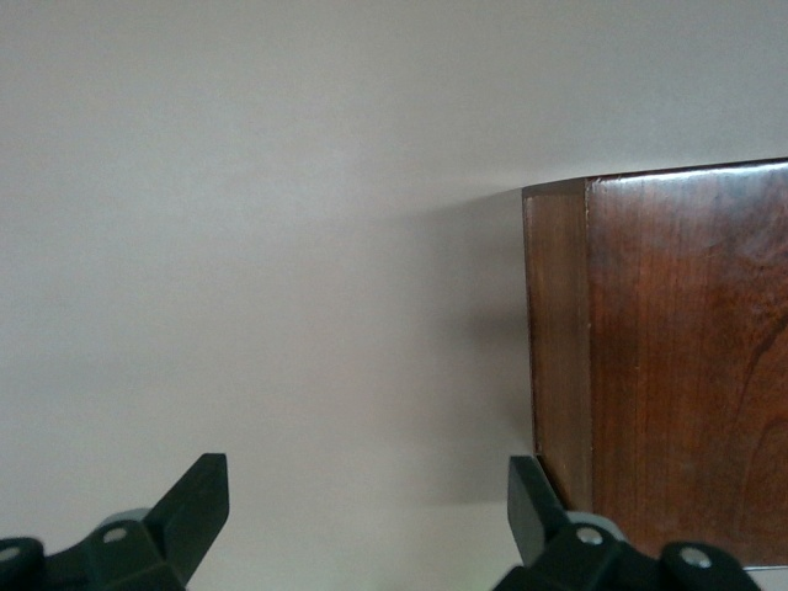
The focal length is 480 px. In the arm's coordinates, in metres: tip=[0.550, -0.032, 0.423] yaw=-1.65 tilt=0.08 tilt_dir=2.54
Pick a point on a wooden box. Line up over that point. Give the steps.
Wooden box: at (658, 270)
Where the gripper would land: (402, 297)
Error right in the picture ≈ 0.203 m
Error up in the picture ≈ 0.050 m
Picture right, in the arm's axes = (cos(yaw), sin(yaw)) = (cos(-1.65), sin(-1.65)) = (-0.079, -0.997)
Picture up, in the arm's axes = (-sin(yaw), cos(yaw)) = (0.997, -0.079)
Move = error right * picture right + error up * picture up = 0.203 * (-0.079, -0.997) + 0.050 * (0.997, -0.079) = (0.034, -0.206) m
Target = tip + move = (0.550, -0.032) + (0.034, -0.206) = (0.584, -0.238) m
Distance to move = sqrt(0.034^2 + (-0.206)^2) = 0.209 m
Lined up already (within 0.02 m)? 0.209 >= 0.02, so no
